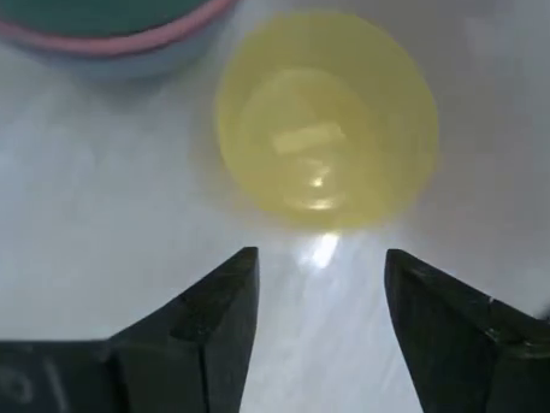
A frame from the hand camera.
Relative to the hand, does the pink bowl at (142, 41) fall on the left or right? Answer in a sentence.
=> For alignment with the pink bowl at (142, 41), the direction of travel is left.
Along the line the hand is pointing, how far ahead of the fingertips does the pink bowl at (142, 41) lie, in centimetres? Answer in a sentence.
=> The forward offset of the pink bowl at (142, 41) from the gripper's fingertips along the approach axis is 7.0 cm.
